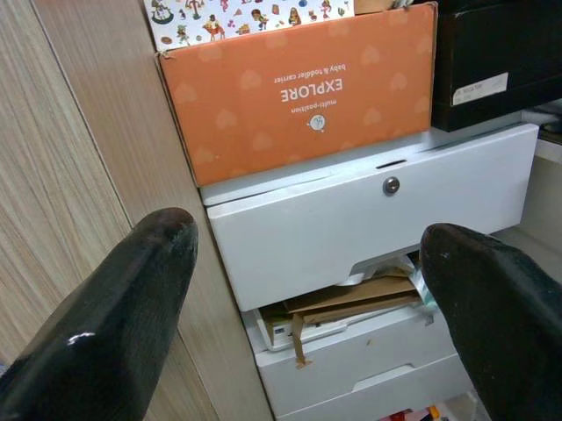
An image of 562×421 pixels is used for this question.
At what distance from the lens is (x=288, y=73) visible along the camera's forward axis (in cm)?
34.4

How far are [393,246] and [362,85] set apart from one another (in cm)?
20.9

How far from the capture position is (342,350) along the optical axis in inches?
22.31

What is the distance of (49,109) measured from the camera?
0.373 feet

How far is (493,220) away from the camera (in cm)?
49.2

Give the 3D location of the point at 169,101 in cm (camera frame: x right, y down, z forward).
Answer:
(-10.7, -10.3, 33.2)

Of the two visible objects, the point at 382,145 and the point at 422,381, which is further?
the point at 422,381

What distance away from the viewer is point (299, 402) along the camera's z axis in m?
0.599

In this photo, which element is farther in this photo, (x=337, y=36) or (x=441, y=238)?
(x=337, y=36)

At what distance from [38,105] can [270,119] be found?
0.863 ft

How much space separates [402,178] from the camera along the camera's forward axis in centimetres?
42.1

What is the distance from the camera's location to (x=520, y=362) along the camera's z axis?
6.3 cm

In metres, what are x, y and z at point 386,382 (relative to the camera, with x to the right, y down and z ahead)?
(0.183, 0.305, 0.637)

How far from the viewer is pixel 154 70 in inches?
12.01

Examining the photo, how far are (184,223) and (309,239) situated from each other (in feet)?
1.122

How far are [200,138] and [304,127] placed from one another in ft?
0.349

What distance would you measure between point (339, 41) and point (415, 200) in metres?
0.210

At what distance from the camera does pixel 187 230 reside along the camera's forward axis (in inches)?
3.63

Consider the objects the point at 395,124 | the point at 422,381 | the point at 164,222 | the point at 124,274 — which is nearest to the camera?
the point at 124,274

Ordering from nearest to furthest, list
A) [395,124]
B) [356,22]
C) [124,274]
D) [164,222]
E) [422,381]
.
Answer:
[124,274]
[164,222]
[356,22]
[395,124]
[422,381]

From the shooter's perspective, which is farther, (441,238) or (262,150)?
(262,150)

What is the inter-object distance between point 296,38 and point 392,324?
1.460 feet

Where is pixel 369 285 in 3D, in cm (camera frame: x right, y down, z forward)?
(12.9, 11.3, 54.5)
